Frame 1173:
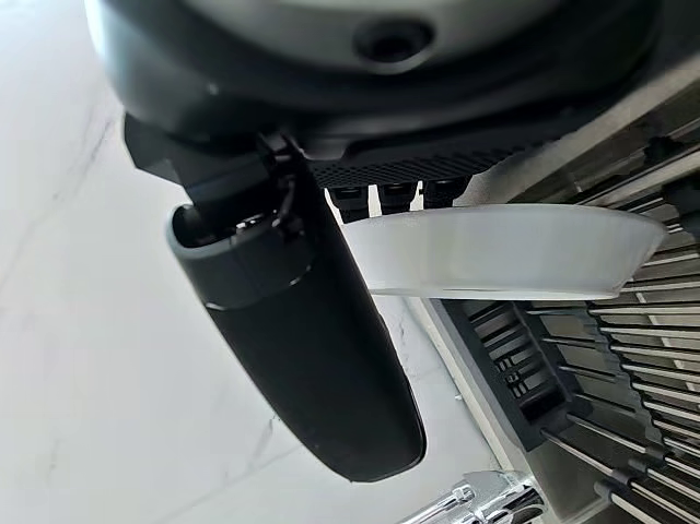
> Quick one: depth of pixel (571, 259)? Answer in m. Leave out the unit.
0.119
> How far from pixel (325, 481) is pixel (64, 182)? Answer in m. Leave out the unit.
0.573
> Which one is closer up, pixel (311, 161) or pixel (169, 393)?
pixel (311, 161)
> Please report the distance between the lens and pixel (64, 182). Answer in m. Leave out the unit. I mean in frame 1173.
0.485
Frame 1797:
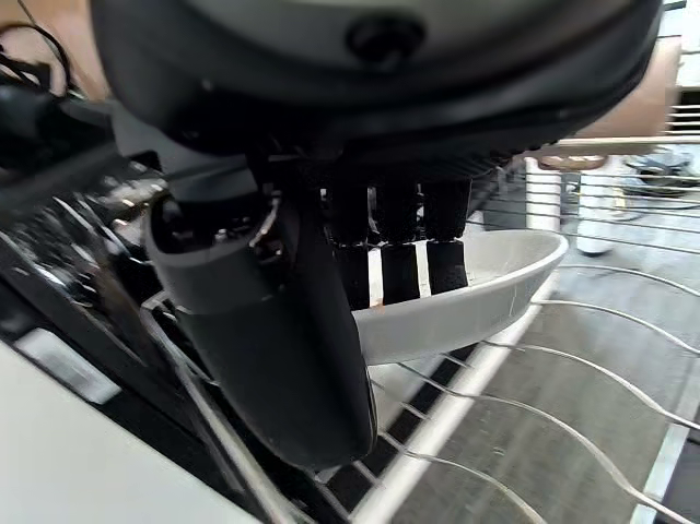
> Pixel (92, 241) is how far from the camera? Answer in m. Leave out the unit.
0.189
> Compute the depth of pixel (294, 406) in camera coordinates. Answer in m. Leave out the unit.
0.071
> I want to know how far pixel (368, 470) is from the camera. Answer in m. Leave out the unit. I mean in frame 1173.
0.082
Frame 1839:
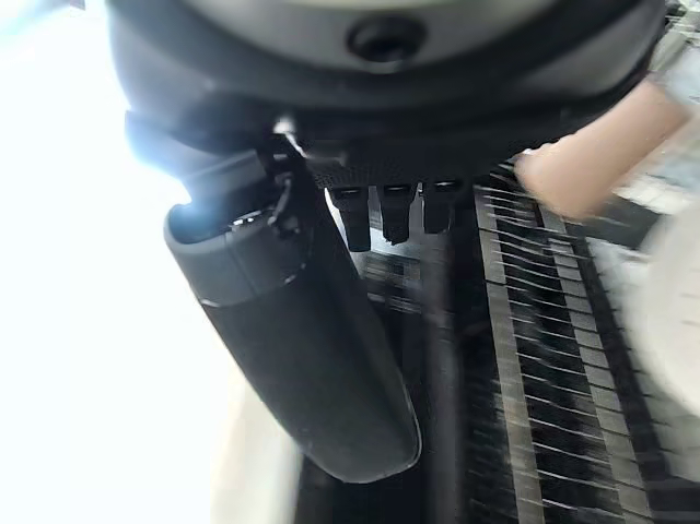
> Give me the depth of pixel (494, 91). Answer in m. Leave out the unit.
0.047
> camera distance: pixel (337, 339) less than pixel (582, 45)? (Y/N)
N
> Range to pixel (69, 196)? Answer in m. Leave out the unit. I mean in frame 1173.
0.484
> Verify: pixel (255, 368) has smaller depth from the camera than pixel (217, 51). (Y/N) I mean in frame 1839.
N
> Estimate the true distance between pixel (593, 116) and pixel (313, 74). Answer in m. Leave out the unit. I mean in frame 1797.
0.050
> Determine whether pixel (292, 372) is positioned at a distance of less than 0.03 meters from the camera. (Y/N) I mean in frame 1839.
N
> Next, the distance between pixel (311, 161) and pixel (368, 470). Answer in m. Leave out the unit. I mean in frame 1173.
0.074
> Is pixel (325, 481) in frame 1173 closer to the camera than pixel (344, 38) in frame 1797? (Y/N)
N
